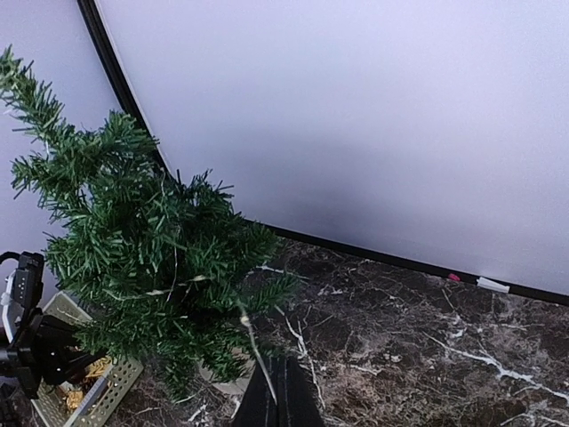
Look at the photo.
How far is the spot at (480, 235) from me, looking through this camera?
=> 41.9 cm.
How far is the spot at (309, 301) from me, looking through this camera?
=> 51.2 cm.
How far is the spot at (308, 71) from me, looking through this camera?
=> 40.8 cm.
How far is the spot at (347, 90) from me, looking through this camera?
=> 39.7 cm.
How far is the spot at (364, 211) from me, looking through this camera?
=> 52.8 cm.
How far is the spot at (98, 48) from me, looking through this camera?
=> 56.7 cm.
